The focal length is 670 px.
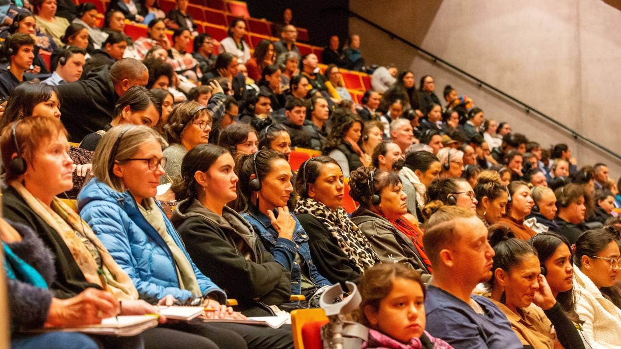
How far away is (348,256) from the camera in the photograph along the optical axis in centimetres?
285

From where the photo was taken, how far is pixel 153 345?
170cm

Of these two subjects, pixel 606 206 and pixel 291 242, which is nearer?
pixel 291 242

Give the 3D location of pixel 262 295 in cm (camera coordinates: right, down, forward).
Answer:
(-17, 43, 236)

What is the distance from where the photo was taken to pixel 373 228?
313 cm

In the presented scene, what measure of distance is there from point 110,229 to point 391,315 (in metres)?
0.84

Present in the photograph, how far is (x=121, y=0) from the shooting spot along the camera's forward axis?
6.68 m

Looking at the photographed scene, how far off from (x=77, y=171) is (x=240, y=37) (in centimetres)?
496

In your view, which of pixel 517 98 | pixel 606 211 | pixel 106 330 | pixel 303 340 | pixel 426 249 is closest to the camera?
pixel 106 330

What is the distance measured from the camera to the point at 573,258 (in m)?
3.32

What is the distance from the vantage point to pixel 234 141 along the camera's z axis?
3594mm

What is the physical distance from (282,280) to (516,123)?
714cm

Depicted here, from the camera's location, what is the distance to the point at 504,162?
6746mm

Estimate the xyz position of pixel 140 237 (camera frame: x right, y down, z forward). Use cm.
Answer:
(-52, 19, 205)

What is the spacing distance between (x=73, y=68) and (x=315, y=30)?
6570 mm

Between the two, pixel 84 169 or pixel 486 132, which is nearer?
pixel 84 169

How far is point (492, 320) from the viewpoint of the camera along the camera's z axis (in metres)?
2.24

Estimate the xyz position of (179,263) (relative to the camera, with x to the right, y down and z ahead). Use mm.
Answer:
(-412, 281, 2115)

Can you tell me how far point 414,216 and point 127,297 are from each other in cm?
241

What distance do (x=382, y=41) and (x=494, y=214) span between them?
6639 mm

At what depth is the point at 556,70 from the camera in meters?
8.56

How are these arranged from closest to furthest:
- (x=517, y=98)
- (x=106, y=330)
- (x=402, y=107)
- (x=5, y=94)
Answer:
(x=106, y=330)
(x=5, y=94)
(x=402, y=107)
(x=517, y=98)

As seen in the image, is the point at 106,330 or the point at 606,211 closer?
the point at 106,330
